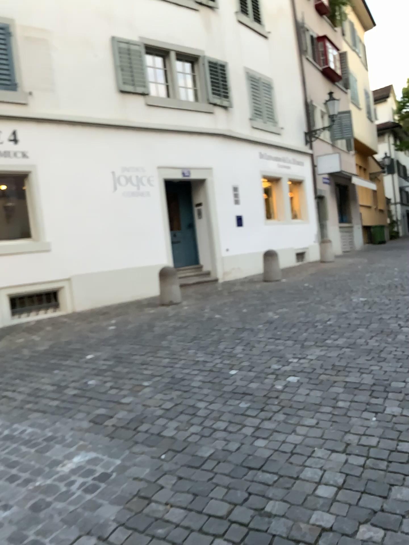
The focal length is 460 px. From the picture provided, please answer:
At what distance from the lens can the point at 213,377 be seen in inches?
155

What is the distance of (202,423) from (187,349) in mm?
1814

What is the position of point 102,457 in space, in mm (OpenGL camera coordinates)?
(-610, -1151, -2771)

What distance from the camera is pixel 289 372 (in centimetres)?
384

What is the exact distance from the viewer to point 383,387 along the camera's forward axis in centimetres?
334

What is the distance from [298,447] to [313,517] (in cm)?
61

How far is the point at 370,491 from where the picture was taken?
7.10 ft

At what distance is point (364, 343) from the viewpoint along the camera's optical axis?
4.43 metres

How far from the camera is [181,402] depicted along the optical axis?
346 centimetres

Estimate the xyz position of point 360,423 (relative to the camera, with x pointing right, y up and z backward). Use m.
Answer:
(0.96, -0.97, -2.83)

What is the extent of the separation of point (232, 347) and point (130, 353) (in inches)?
43.1

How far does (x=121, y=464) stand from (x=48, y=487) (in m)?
0.40

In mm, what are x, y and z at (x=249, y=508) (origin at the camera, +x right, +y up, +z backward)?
(212, -1123, -2133)

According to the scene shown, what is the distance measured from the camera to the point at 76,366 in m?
4.66

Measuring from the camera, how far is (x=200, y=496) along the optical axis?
227 centimetres

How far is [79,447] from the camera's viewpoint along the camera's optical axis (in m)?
2.94
